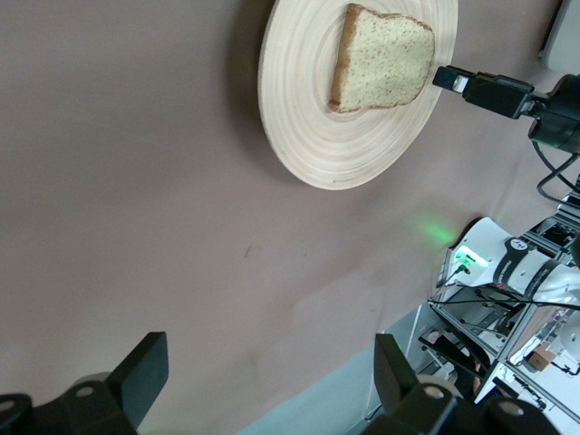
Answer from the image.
Measure the straight-line distance from pixel (75, 380) to pixel (285, 77). (Unit: centimetres) Around 45 cm
What is the distance between the camera and pixel (57, 149), in centimetres? Around 31 cm
Along the viewing direction, how far away is pixel (285, 77), in centimetres? Around 37 cm
